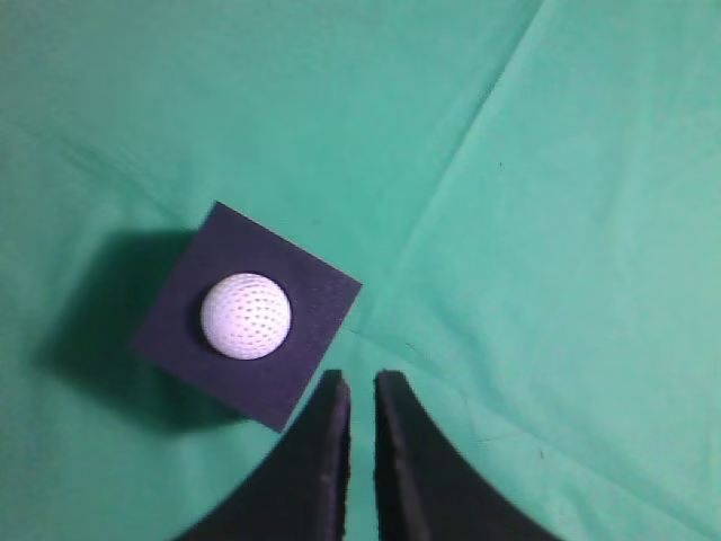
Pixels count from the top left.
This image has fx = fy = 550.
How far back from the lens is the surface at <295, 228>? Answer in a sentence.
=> Judging by eye, the surface at <295, 228> is 35.5 centimetres from the camera.
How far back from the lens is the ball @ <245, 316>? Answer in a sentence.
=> Judging by eye, the ball @ <245, 316> is 25.3 centimetres from the camera.
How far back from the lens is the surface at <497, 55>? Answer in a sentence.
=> Judging by eye, the surface at <497, 55> is 37.7 centimetres from the camera.
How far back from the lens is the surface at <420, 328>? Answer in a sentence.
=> Judging by eye, the surface at <420, 328> is 35.3 centimetres from the camera.
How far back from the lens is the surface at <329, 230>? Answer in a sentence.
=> Judging by eye, the surface at <329, 230> is 35.7 centimetres from the camera.
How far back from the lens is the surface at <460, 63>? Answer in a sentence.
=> Judging by eye, the surface at <460, 63> is 37.5 centimetres from the camera.
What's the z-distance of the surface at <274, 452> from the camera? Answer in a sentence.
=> In camera coordinates, the surface at <274, 452> has a depth of 8.3 centimetres.
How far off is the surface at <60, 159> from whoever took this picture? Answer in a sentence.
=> The distance from the camera to the surface at <60, 159> is 35.3 centimetres.
